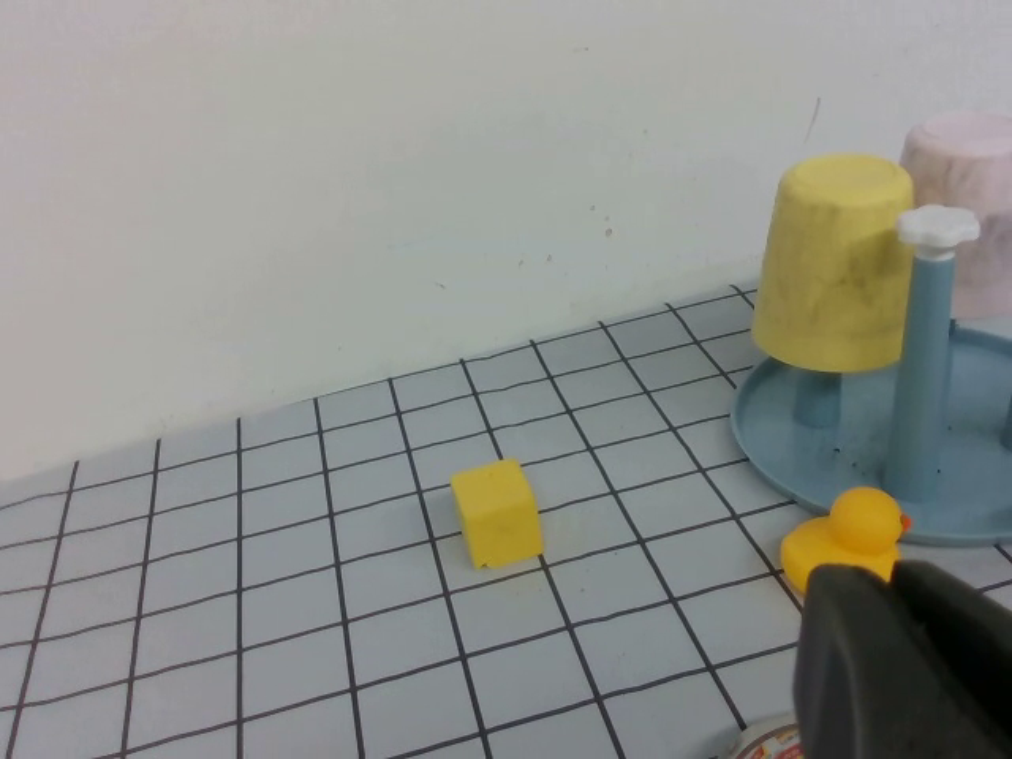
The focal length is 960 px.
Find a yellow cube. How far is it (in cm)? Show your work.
Pixel: (497, 506)
Edges: (485, 465), (512, 562)
Size in the image = sqrt((512 - 485)^2 + (562 - 465)^2) = 101 px
True size: about 4.9 cm
Depth = focal length * true size / size in the image = 960 * 4.9 / 101 = 46.6 cm
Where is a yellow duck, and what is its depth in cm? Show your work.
Pixel: (865, 522)
Edges: (781, 545), (906, 529)
Size in the image = sqrt((906 - 781)^2 + (545 - 529)^2) = 126 px
True size: about 5.1 cm
Depth = focal length * true size / size in the image = 960 * 5.1 / 126 = 38.9 cm
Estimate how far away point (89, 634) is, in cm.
46.8
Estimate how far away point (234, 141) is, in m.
0.534
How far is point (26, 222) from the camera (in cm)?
52.7
